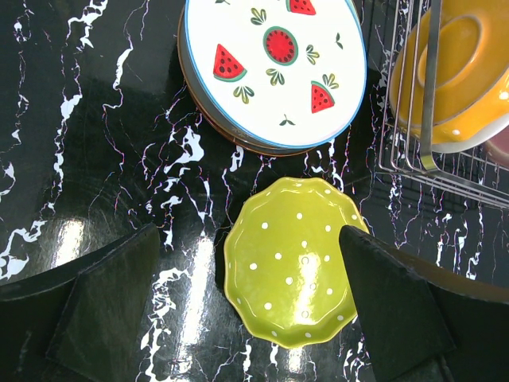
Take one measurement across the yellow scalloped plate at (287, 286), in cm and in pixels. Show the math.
Physical size ≈ 18.8 cm
Opposite edges: (281, 345), (304, 179)
Size in the image = √((304 - 281)² + (345 - 179)²) = 168 px
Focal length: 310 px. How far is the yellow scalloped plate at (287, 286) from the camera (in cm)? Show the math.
Distance = focal length · physical size / size in the image = 310 · 18.8 / 168 = 34.7 cm
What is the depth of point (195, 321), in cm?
33.0
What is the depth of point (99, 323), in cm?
9.1
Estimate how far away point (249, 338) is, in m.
0.350
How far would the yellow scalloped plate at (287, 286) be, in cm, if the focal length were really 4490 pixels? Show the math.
Distance = focal length · physical size / size in the image = 4490 · 18.8 / 168 = 502.5 cm
